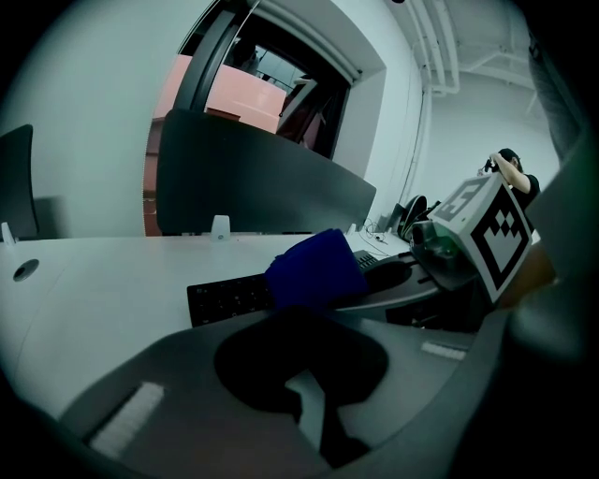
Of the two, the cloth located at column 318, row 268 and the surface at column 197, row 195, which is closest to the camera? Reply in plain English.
The cloth located at column 318, row 268 is closer to the camera.
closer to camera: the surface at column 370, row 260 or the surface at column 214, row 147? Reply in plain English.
I'd say the surface at column 214, row 147.
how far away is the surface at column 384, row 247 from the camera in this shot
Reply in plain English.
Roughly 640 millimeters.
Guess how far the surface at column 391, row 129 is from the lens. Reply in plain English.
Somewhere near 666 millimeters.
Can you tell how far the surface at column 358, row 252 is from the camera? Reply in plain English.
It's roughly 401 millimeters from the lens.
